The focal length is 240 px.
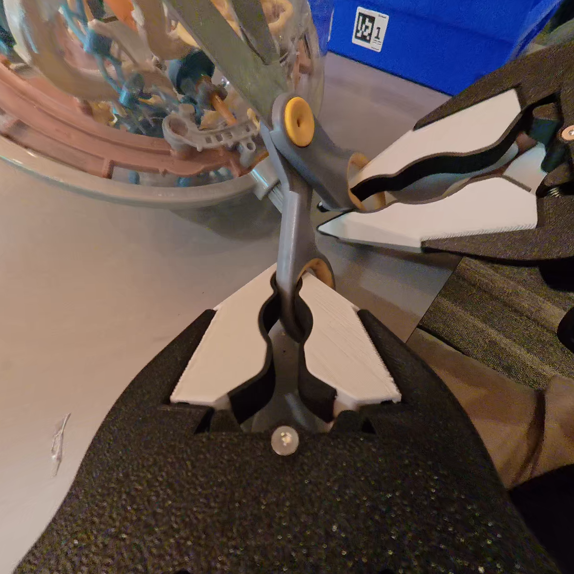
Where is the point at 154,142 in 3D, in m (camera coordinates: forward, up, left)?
(0.106, 0.064, 0.058)

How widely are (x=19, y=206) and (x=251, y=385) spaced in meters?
0.264

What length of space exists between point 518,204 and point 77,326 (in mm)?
242

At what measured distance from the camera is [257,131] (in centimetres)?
11.5

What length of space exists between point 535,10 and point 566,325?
326 mm

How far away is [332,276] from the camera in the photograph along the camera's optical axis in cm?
13.4

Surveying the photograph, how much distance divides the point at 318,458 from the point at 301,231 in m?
0.083

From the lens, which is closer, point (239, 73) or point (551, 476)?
point (239, 73)

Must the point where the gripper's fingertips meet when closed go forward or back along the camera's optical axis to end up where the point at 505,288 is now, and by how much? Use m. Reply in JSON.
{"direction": "forward", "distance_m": 0.814}

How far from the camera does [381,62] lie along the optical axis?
0.960 feet

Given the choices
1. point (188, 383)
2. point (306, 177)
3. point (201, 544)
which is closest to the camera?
point (201, 544)

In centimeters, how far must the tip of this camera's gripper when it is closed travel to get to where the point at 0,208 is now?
24.3

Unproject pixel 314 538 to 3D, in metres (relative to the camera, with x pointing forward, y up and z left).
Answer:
(0.040, -0.041, -0.005)

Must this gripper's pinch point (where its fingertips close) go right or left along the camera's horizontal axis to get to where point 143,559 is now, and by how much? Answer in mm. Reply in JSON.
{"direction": "left", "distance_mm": 22}

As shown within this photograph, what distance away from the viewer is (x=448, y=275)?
0.171m

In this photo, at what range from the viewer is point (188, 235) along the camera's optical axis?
0.186 metres

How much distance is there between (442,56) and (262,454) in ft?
1.252

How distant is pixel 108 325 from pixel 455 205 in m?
0.206

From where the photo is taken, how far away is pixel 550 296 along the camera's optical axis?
37.47 inches

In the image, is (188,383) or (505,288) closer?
(188,383)

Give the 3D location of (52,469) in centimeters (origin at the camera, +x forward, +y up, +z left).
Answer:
(12.0, -9.1, 11.7)

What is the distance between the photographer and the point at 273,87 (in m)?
0.089

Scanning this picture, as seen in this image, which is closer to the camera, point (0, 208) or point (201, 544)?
point (201, 544)

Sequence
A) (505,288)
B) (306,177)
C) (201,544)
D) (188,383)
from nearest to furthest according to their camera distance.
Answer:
(201,544) < (188,383) < (306,177) < (505,288)

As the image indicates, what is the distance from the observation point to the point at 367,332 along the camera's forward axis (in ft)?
0.278

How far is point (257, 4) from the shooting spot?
8.9 cm

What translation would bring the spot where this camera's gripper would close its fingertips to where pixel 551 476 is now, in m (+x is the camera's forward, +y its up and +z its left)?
(0.031, -0.159, -0.201)
